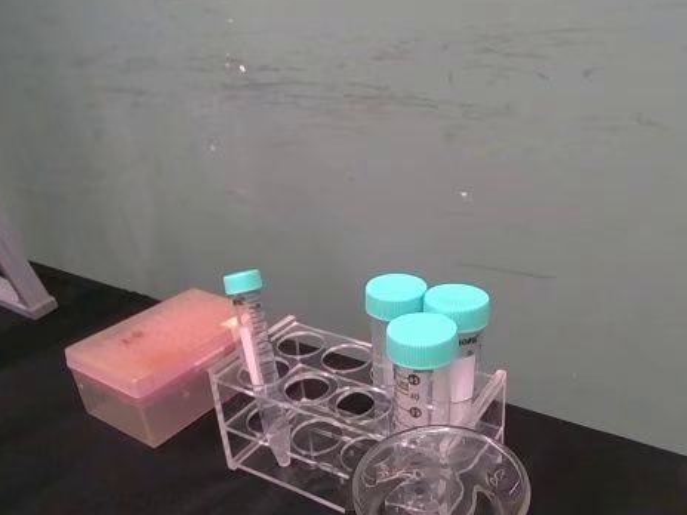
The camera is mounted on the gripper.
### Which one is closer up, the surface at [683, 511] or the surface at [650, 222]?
the surface at [683, 511]

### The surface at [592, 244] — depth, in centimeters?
60.6 centimeters

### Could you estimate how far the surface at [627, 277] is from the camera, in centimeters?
59.7 centimeters

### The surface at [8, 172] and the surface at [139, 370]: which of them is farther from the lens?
the surface at [8, 172]

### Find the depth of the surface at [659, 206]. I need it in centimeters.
55.4 centimeters

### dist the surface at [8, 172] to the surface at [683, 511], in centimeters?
135.1 centimeters

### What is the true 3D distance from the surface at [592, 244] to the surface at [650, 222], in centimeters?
6.3 centimeters

